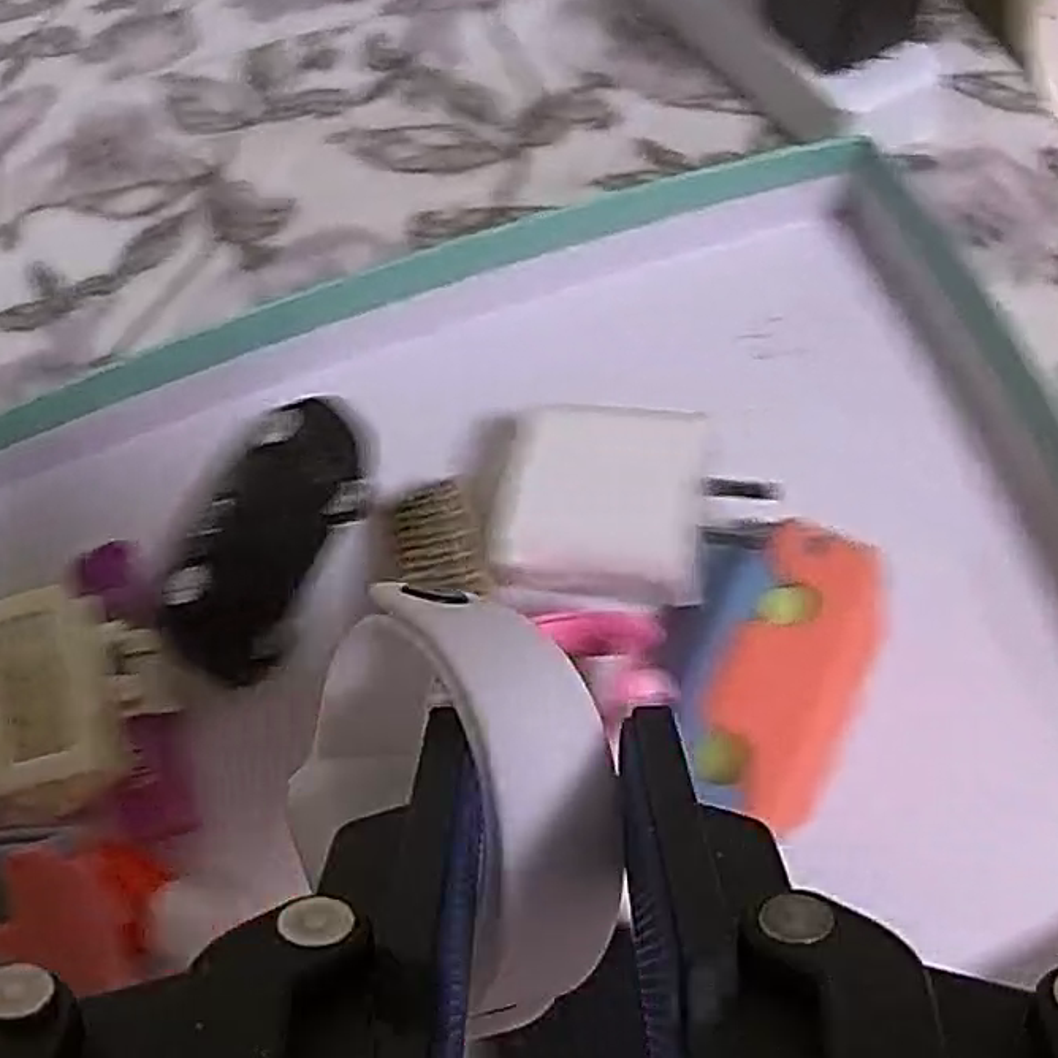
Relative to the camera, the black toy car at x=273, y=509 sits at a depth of 22.5 cm.
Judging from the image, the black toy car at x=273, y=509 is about 7.2 cm long.
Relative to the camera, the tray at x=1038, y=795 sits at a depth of 19.8 cm.
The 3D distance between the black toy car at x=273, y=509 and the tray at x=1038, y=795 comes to 19.4 cm.
